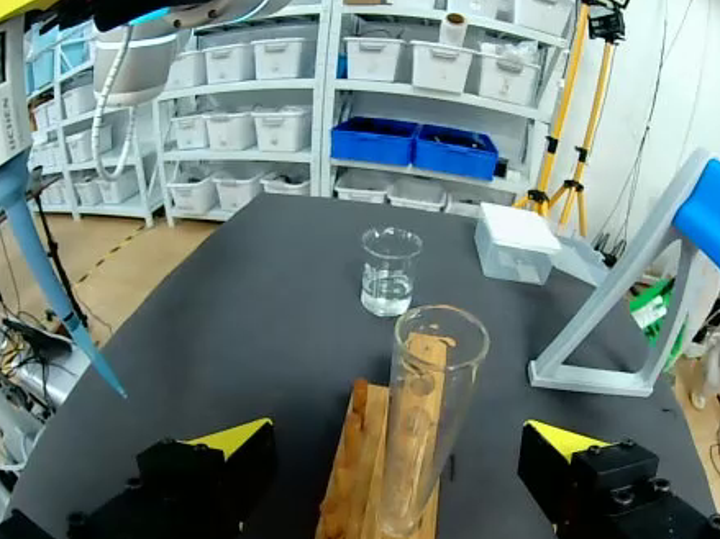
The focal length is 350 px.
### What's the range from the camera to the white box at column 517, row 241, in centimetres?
43.3cm.

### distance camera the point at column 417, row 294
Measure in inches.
16.9in.

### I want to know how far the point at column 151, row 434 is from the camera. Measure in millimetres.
242mm.

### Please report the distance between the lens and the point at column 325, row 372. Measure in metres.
0.319m.

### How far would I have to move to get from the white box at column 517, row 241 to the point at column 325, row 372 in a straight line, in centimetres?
30.3cm.

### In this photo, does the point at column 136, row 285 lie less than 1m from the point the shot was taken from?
No.

